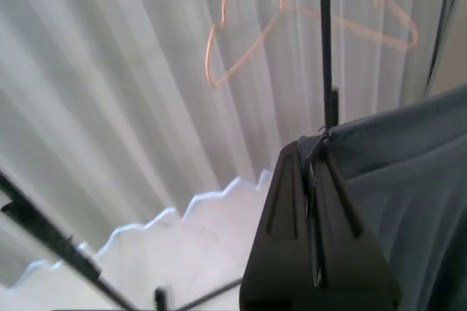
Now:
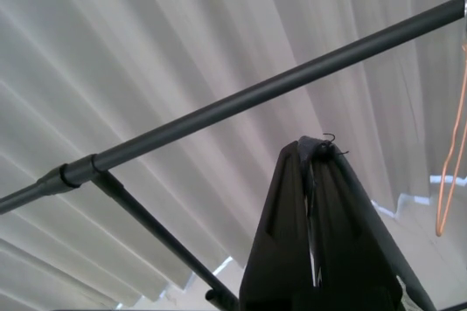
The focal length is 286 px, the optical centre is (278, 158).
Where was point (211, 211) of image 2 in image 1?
[53, 183]
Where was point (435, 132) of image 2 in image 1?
[285, 109]
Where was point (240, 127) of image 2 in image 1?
[88, 81]
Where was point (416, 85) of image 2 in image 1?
[264, 60]
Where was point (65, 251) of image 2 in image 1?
out of view
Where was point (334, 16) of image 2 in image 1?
out of view
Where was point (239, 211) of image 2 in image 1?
[91, 185]
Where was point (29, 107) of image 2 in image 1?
out of view
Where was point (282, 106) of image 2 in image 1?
[138, 65]
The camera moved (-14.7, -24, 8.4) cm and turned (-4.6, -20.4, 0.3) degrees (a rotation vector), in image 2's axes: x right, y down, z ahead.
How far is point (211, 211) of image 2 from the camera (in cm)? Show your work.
Same point in image 1: (53, 183)
Lens distortion: small
With the camera's turn undone = (53, 183) rotated by (4.6, 20.4, -0.3) degrees = (187, 158)
Parallax in y = 158 - 211 = -53 px
Pixels from centre = 158 - 158 = 0 px
Depth = (focal length * move down - pixels from centre * move ahead) / parallax = (286 * (-24) - 0 * 8.4) / (-53) = (-6864 - 0) / (-53) = -6864 / (-53) = 129.5 cm
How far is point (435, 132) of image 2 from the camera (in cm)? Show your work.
Same point in image 1: (285, 109)
Lens distortion: small
With the camera's turn undone = (285, 109) rotated by (4.6, 20.4, -0.3) degrees = (393, 80)
Parallax in y = 80 - 132 = -52 px
Pixels from centre = 80 - 158 = -78 px
Depth = (focal length * move down - pixels from centre * move ahead) / parallax = (286 * (-24) - (-78) * 8.4) / (-52) = (-6864 - (-655.2)) / (-52) = -6208.8 / (-52) = 119.4 cm
